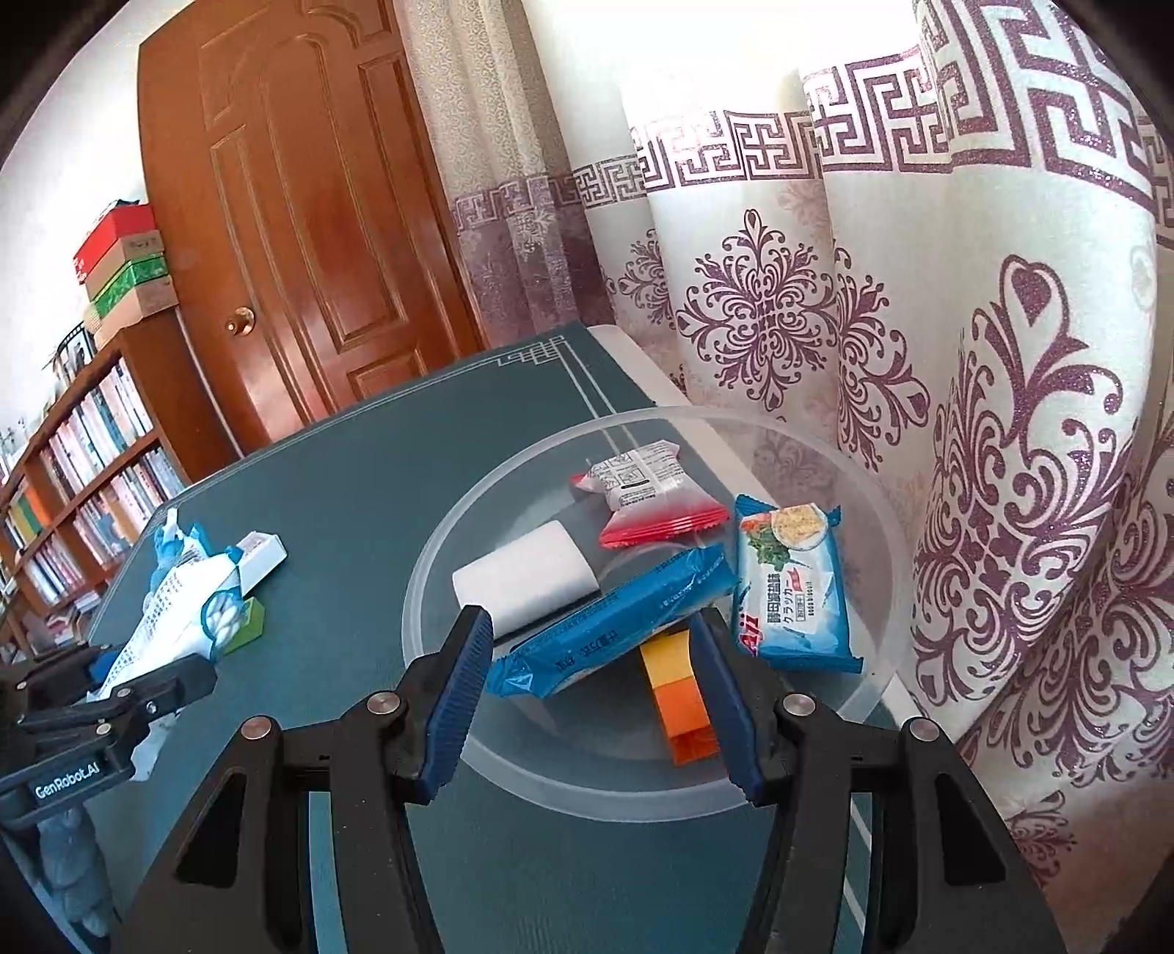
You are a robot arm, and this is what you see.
Input: Someone ordered these by distance from the lens, farthest first: the blue cracker packet located at <613, 624>, then the green block located at <254, 614>. Is that wrong or correct?
Output: wrong
Input: In a camera coordinate system whose z axis points into the scene, would the blue cracker packet located at <613, 624> sit at a lower z than the green block located at <254, 614>?
Output: yes
Input: Is the green block located at <254, 614> more or less of a hazard to an arm working on the left side of the view than to one on the right?
Output: more
Input: Poking the blue cracker packet located at <613, 624> so it drifts toward the green block located at <254, 614>: left or right side, as the camera sees it?
Output: right
